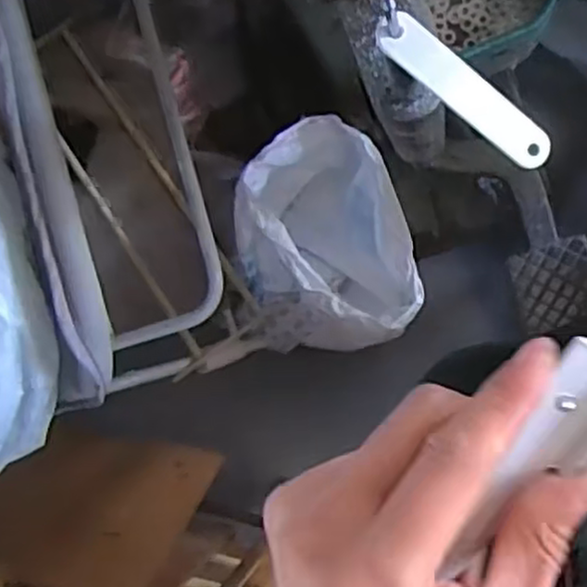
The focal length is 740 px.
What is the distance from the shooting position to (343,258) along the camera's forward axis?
1181 millimetres

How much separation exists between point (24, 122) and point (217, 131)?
2.598 ft

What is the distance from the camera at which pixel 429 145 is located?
42.1 cm

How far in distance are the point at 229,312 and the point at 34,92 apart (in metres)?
0.709

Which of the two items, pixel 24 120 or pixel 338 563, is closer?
pixel 338 563

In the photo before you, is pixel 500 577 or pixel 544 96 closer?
pixel 500 577

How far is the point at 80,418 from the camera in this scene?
99.2 centimetres

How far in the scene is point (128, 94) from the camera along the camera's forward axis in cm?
128.2

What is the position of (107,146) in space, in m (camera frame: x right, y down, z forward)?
(-0.313, -0.251, 1.308)

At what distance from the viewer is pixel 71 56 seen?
136.9 centimetres

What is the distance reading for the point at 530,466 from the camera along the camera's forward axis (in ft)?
0.683

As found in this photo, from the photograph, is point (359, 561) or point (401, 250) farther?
point (401, 250)

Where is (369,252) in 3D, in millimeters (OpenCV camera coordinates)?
(124, -66, 1173)

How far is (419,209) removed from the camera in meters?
1.196

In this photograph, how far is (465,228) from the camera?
1.198m

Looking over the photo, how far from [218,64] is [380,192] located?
1.713ft

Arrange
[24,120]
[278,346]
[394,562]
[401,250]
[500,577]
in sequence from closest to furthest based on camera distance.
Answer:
[394,562] < [500,577] < [24,120] < [401,250] < [278,346]

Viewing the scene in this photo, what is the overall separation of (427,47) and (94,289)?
11.99 inches

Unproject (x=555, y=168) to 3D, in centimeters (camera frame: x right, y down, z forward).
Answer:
(44.8, -21.2, 122.2)

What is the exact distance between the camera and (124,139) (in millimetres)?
1288

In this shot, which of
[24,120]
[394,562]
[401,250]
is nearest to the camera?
[394,562]

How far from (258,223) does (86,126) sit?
0.556 metres

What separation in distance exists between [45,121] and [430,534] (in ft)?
1.426
